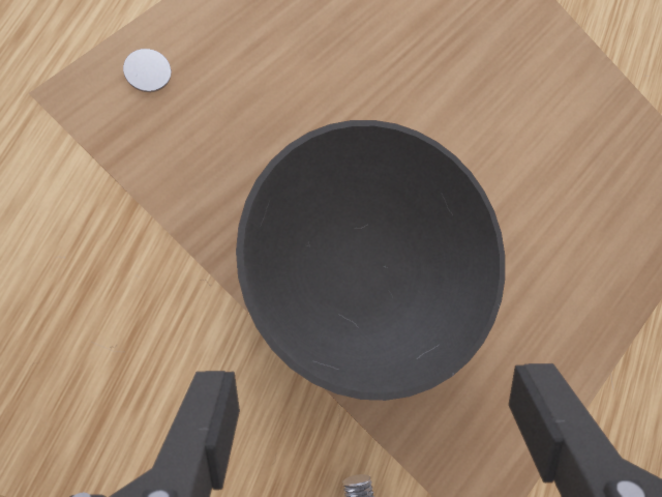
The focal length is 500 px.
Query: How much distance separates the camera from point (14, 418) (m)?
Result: Depth: 0.216 m.
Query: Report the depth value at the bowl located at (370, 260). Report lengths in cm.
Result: About 26.2 cm from the camera.
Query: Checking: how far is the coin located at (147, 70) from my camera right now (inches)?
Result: It's about 9.9 in away.
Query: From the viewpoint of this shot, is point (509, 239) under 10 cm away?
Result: No.
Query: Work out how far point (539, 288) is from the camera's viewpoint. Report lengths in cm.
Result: The depth is 28.8 cm.
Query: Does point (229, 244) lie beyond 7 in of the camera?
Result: Yes.
